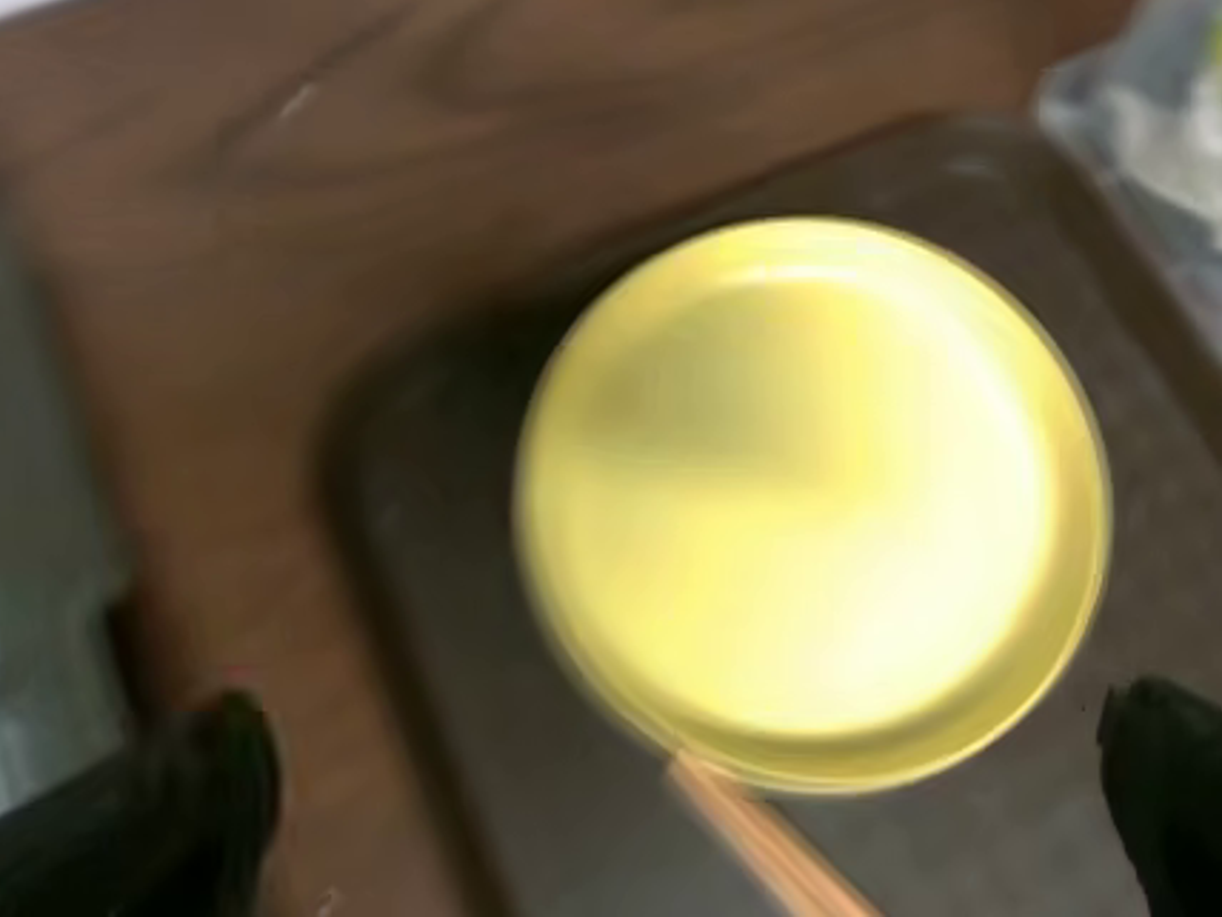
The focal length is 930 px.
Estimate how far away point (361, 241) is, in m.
0.35
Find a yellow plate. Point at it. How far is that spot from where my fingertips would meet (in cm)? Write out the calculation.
Where the fingertips would meet: pixel (671, 733), depth ≈ 9.5 cm
Yellow plate: pixel (817, 507), depth ≈ 31.4 cm
Forward = object depth − fingertip depth = 31.4 − 9.5 = 21.9 cm
Right of the fingertips ≈ 4.7 cm
Down from the fingertips ≈ 0.1 cm
Straight-line distance = √(forward² + right² + down²) = √(21.9² + 4.7² + 0.1²) = 22.4 cm
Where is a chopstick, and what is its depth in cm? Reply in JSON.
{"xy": [778, 858], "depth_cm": 27.9}
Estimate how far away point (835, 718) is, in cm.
29.1
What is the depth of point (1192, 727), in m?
0.08
